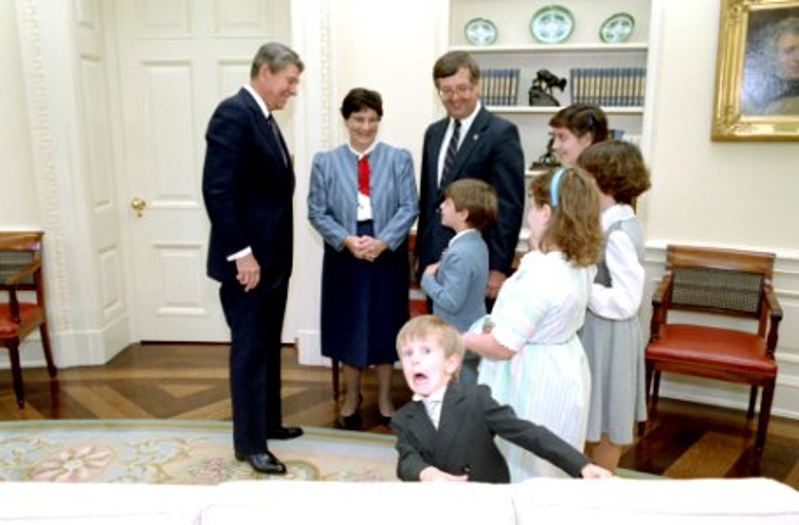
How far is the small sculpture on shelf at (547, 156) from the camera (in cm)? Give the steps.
Opposite edges: (550, 136), (550, 168)
Real size ≈ 17.2 cm
Apparent size = 168 − 136 = 32 px
Focal length ≈ 670 px
Depth = focal length × real size ÷ apparent size = 670 × 17.2 ÷ 32 = 360.1 cm
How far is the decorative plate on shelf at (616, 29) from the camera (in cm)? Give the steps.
Opposite edges: (600, 28), (634, 28)
Real size ≈ 18.3 cm
Apparent size = 634 − 600 = 34 px
Depth = focal length × real size ÷ apparent size = 670 × 18.3 ÷ 34 = 360.6 cm
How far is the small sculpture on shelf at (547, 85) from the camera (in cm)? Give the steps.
Opposite edges: (530, 87), (565, 87)
Real size ≈ 19.4 cm
Apparent size = 565 − 530 = 35 px
Depth = focal length × real size ÷ apparent size = 670 × 19.4 ÷ 35 = 371.4 cm
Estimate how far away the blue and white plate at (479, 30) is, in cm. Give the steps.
Opposite edges: (464, 31), (498, 31)
Real size ≈ 19.0 cm
Apparent size = 498 − 464 = 34 px
Depth = focal length × real size ÷ apparent size = 670 × 19.0 ÷ 34 = 374.4 cm
